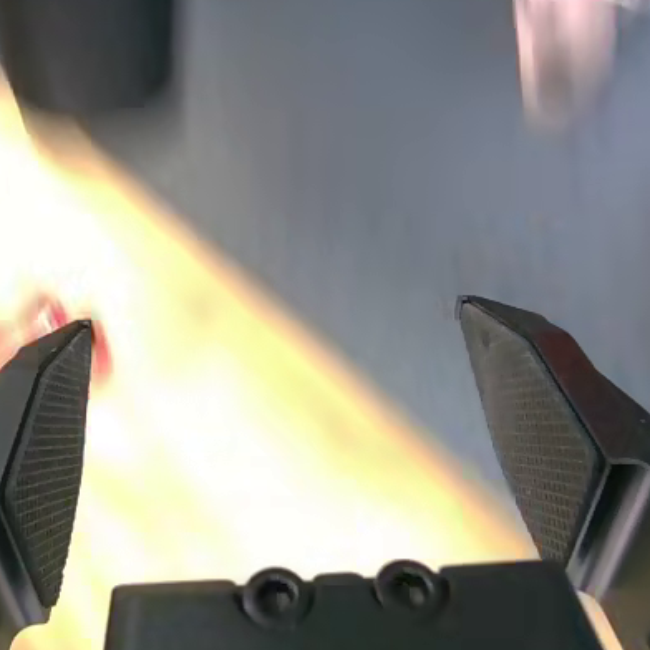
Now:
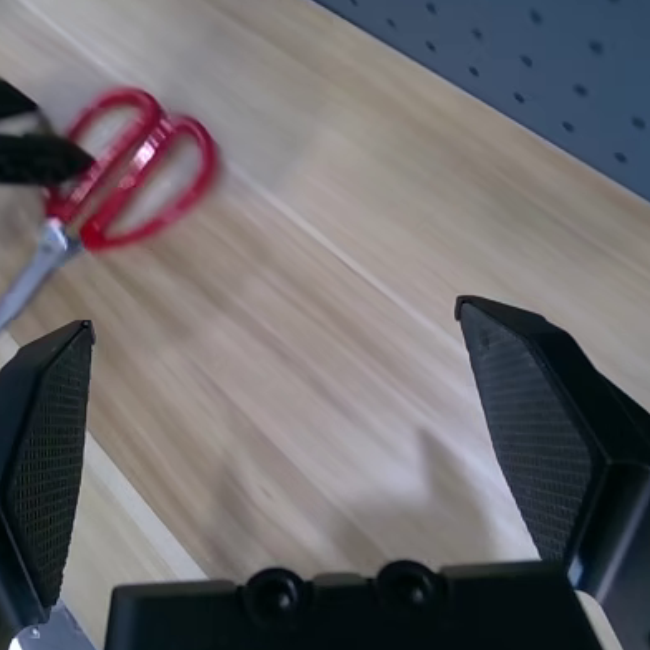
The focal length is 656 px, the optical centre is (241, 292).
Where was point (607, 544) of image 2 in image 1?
on the gripper
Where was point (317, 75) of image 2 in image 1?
[208, 320]
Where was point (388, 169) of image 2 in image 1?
[250, 401]
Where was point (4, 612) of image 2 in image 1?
on the gripper
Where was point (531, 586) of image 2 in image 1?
on the gripper
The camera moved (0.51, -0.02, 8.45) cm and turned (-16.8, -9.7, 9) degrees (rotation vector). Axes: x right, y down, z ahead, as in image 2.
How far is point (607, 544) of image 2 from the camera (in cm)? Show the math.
Match in image 1: it moves with the camera, so can't triangulate
Depth ≈ 8.5 cm
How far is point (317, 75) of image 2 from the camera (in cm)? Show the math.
Match in image 1: (208, 320)
Lens distortion: small
Without the rotation = (208, 320) rotated by (16.8, 9.7, -9) degrees = (310, 120)
Disparity in y = 120 − 75 = 45 px
Pixels from centre = 120 − 292 = -172 px
Depth = (focal length × move down − pixels from centre × move ahead) ÷ disparity = (656 × (-0.02) − (-172) × 8.45) ÷ 45 = (-13.12 − (-1453.4)) ÷ 45 = 1440.28 ÷ 45 = 32.0 cm
